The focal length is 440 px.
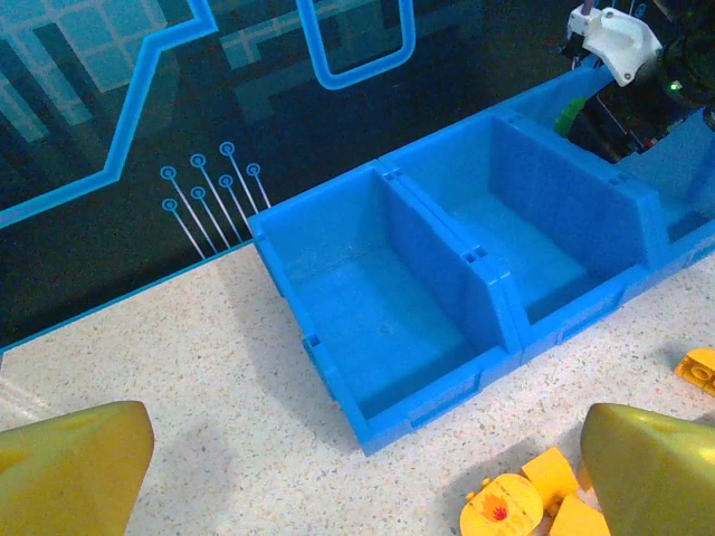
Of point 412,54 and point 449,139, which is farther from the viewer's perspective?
point 412,54

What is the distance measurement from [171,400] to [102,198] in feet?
0.798

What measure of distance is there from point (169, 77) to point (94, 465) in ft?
1.503

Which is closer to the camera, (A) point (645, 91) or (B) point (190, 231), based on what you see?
(A) point (645, 91)

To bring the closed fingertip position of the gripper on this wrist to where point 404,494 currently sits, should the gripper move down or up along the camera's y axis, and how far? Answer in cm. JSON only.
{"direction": "down", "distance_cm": 15.0}

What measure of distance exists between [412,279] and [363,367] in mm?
118

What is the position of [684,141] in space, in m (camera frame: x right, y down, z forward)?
(0.345, -0.133, 0.454)

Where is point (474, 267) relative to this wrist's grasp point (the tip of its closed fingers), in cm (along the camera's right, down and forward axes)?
(9.2, -3.4, 25.3)

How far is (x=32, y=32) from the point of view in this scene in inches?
14.90

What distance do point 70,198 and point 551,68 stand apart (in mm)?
664

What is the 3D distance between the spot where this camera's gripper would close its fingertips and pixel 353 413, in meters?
0.241

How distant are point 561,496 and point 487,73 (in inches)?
20.55

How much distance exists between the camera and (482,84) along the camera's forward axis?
23.92 inches

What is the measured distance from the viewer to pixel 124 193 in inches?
19.74

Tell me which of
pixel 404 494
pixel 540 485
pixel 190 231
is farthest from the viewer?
pixel 190 231

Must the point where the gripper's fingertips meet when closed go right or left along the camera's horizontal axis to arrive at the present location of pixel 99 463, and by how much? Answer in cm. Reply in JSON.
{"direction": "left", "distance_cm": 4.8}

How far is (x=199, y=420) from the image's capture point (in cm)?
42.7

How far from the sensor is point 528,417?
1.223 feet

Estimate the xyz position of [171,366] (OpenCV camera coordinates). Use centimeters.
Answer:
(-20.4, 10.9, 47.5)

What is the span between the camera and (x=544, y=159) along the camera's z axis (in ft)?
1.441

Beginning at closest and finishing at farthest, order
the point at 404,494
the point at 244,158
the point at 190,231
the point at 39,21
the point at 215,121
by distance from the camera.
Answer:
1. the point at 404,494
2. the point at 39,21
3. the point at 215,121
4. the point at 244,158
5. the point at 190,231

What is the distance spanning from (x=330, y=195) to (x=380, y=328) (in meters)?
0.148

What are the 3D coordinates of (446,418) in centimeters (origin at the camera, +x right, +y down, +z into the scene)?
(7.9, 13.4, 38.5)

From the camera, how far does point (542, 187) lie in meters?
0.462

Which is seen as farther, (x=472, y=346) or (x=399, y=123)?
(x=399, y=123)

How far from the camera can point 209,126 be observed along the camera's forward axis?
492 mm

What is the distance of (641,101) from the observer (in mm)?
362
